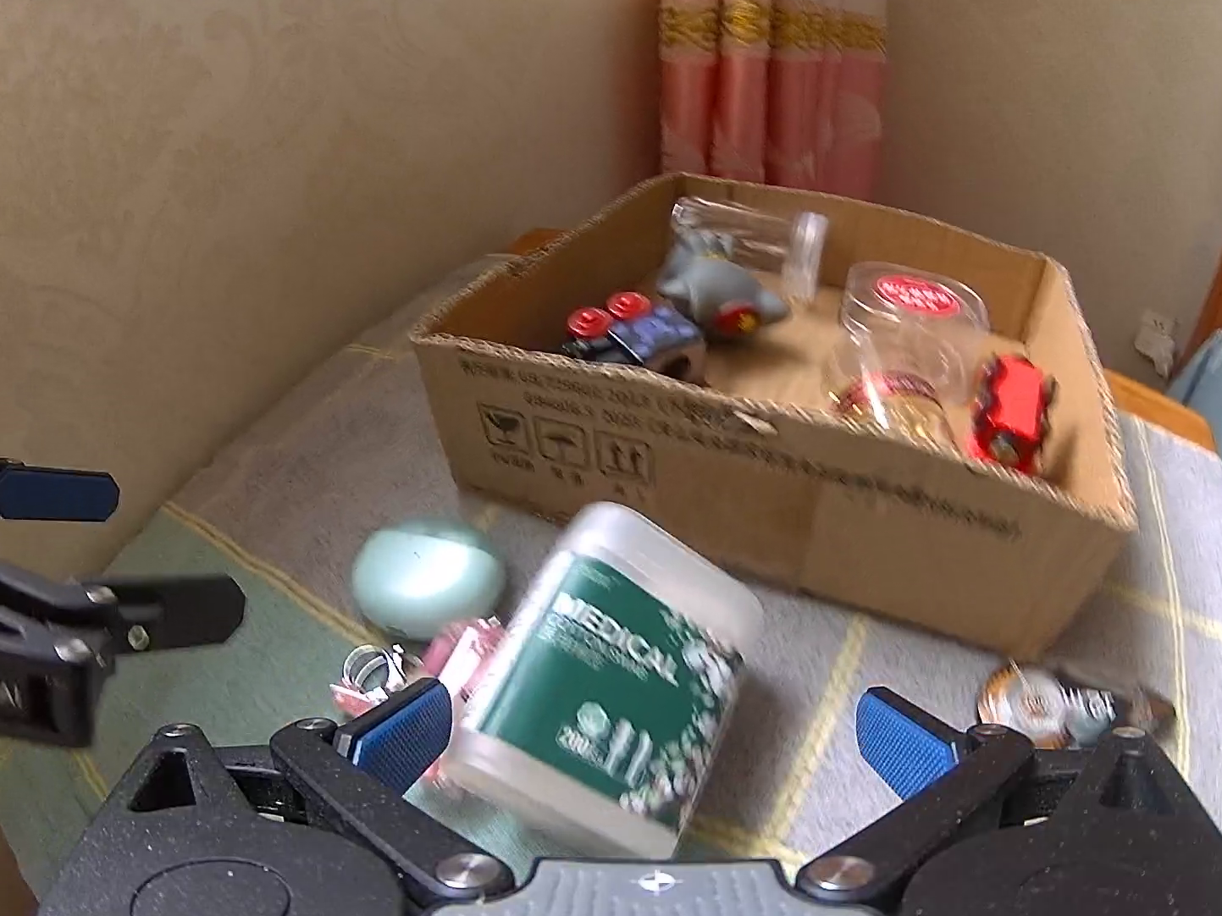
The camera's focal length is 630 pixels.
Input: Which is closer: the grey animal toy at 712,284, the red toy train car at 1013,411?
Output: The red toy train car
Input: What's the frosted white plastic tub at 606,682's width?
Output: ~6.3 centimeters
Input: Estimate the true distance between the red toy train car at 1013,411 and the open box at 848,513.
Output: ~8.3 centimeters
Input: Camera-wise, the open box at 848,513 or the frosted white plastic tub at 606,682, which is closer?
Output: The frosted white plastic tub
